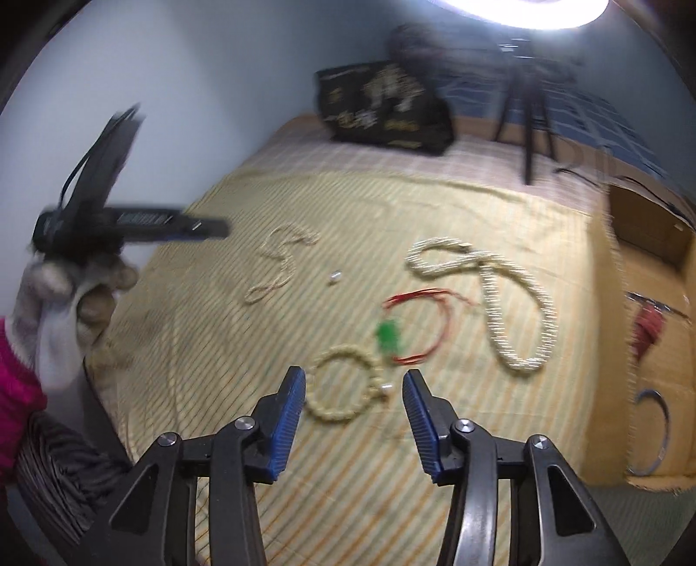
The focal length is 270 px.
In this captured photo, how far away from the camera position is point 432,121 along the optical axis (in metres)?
0.293

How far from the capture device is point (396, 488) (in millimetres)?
142

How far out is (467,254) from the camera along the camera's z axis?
216 mm

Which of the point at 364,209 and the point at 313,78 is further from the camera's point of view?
the point at 313,78

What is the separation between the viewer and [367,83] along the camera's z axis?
309mm

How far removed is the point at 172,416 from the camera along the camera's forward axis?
0.213 meters

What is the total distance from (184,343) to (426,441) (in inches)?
11.11

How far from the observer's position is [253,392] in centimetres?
20.9

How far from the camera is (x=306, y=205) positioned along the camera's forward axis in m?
0.327

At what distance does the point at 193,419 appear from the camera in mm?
206

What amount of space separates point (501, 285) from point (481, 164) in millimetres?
210

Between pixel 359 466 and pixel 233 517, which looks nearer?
pixel 233 517

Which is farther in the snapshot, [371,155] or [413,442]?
[371,155]

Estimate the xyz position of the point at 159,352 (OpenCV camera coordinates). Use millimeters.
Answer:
(-235, 60, 265)

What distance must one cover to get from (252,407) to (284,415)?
14.5 centimetres

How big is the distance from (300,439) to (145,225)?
0.190m

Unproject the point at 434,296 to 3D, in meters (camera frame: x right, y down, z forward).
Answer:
(0.068, -0.005, 0.210)

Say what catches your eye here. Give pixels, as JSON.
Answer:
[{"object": "bead bracelet", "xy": [344, 383]}, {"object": "red cord", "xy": [424, 325]}]
